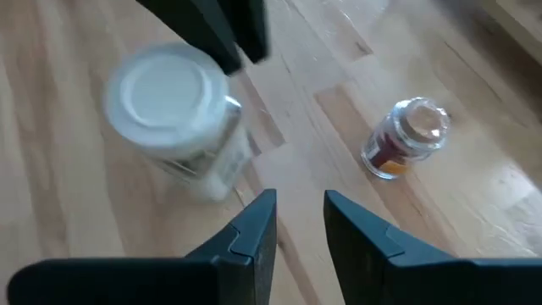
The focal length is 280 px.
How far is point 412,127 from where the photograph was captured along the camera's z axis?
171 millimetres

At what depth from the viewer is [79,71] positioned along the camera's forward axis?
227 millimetres

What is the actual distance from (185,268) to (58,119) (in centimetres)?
23.5

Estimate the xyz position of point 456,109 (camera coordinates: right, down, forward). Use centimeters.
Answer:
(17.1, -4.3, 25.9)

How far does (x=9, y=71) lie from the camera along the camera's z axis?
0.219 metres

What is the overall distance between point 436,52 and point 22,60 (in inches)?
15.23

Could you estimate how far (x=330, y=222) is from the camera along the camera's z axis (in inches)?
3.74

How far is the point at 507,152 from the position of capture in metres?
0.245

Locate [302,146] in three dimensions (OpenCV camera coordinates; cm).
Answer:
(2.1, -0.7, 22.2)

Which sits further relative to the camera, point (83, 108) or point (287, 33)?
point (287, 33)

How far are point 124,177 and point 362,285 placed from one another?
0.181m

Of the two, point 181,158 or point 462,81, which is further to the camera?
point 462,81

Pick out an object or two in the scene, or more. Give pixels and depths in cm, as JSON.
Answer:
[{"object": "orange-red jar", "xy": [406, 138], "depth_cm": 17.6}, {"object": "white lid", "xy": [165, 93], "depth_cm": 9.8}]

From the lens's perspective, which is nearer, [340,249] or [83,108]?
[340,249]

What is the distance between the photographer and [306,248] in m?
0.189

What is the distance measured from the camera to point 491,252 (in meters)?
0.203

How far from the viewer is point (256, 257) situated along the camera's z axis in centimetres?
6.1

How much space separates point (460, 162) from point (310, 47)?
0.171 metres
